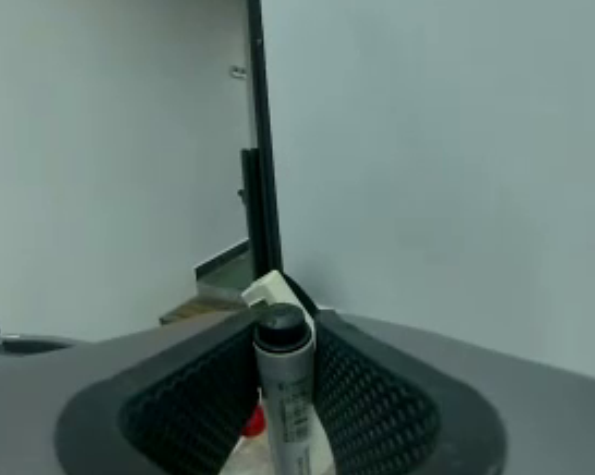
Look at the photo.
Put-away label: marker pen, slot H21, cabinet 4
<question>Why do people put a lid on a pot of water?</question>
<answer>A lid traps heat, so the water boils faster.</answer>
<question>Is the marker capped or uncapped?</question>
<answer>It looks capped.</answer>
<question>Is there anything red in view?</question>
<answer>Yes, there's a small red object low down, partly hidden by the gripper.</answer>
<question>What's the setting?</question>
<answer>It looks like an indoor space with plain, pale grey walls or panels.</answer>
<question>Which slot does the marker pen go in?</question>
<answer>The marker pen goes in slot H21.</answer>
<question>Tell me the distance between point (177,90) and point (354,90). In m, please. Answer in a sentence.</question>
<answer>Point (354,90) lies at a distance from point (177,90) of about 1.944 meters.</answer>
<question>How far from the camera would you say the upright marker near (288,430) is? In m, please. Answer in a sentence.</question>
<answer>The camera sees the upright marker near (288,430) at a depth of 0.114 meters.</answer>
